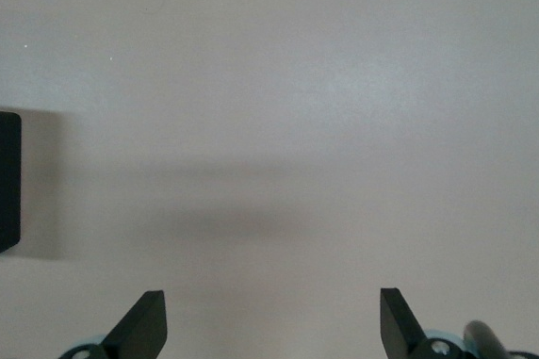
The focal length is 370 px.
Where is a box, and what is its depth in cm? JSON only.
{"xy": [5, 182], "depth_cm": 56.4}
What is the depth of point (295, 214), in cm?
60.2
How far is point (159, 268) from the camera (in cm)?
61.7
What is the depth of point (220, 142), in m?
0.592
